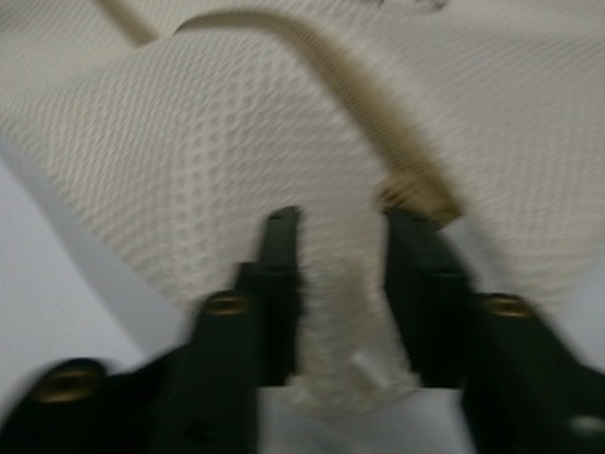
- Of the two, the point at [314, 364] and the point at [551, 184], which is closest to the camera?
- the point at [314, 364]
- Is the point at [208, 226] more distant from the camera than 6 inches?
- no
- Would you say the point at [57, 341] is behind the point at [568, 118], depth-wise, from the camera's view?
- no
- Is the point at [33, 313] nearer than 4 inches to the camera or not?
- no
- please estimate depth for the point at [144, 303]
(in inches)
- 5.4 inches
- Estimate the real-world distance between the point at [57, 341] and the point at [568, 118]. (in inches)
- 8.2 inches
